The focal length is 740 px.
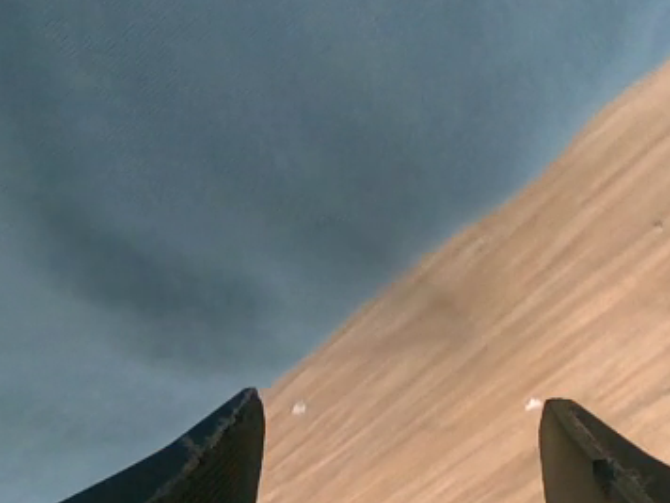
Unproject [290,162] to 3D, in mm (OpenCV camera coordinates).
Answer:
(-8, -17, 150)

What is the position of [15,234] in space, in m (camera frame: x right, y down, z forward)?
(-0.065, -0.003, 0.161)

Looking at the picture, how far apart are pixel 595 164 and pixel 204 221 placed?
8.1cm

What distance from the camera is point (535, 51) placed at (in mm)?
135

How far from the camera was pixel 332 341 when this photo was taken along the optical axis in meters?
0.175

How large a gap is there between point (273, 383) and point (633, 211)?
94mm

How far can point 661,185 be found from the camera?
0.149 metres

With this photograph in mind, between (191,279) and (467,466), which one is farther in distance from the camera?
(467,466)

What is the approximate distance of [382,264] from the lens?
16.2 cm

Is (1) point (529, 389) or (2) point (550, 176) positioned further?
(1) point (529, 389)

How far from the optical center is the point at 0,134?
149 mm

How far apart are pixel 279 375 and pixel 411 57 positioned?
8.4cm

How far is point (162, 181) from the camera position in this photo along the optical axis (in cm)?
15.3

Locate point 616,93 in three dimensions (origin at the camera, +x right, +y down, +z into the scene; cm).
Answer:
(5.4, -3.0, 13.9)

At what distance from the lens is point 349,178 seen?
0.151 meters

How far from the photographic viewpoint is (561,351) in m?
0.175

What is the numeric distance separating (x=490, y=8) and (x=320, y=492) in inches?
5.40

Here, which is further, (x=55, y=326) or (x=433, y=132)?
(x=55, y=326)

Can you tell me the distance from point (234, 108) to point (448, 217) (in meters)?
0.048

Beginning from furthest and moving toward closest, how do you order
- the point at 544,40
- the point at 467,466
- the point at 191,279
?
1. the point at 467,466
2. the point at 191,279
3. the point at 544,40

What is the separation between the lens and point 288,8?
133 mm

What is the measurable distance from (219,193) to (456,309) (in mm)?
59

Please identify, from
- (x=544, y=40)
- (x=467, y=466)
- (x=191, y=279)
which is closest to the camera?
(x=544, y=40)
